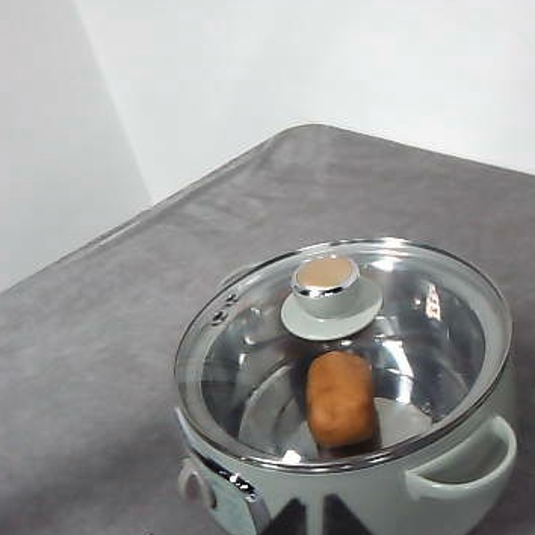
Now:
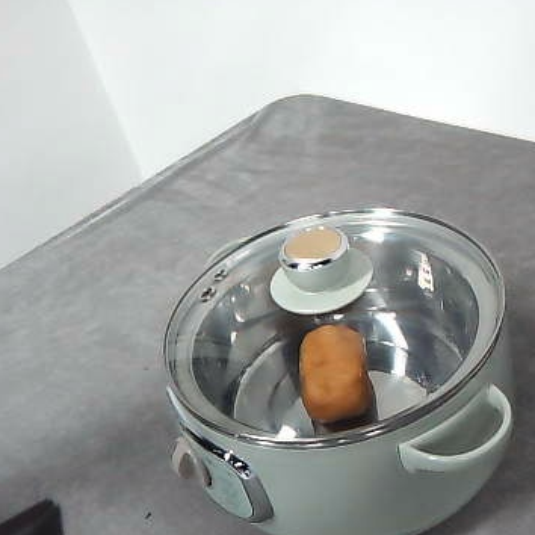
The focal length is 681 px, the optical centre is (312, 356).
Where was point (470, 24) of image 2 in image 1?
[479, 62]
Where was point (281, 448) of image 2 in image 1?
[286, 471]
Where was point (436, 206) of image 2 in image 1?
[442, 237]
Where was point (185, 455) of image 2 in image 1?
[191, 476]
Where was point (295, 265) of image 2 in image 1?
[307, 292]
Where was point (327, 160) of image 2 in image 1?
[335, 189]
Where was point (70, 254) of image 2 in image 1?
[79, 274]
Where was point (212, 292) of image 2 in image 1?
[223, 316]
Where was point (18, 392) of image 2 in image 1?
[24, 408]
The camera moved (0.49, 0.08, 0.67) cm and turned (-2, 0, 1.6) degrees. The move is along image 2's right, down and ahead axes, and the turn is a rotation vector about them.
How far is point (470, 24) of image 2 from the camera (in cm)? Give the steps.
In image 1: (479, 62)
Lens distortion: small
Corrected for the turn = (479, 62) rotated by (2, 0, -1.6) degrees = (473, 29)
Parallax in y = 29 - 24 = 5 px, too small to triangulate
Depth ≈ 81.6 cm
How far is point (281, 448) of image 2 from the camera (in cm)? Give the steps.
In image 1: (286, 471)
Lens distortion: small
Corrected for the turn = (286, 471) rotated by (2, 0, -1.6) degrees = (289, 447)
Parallax in x = 289 - 281 = 8 px, too small to triangulate
Depth ≈ 40.4 cm
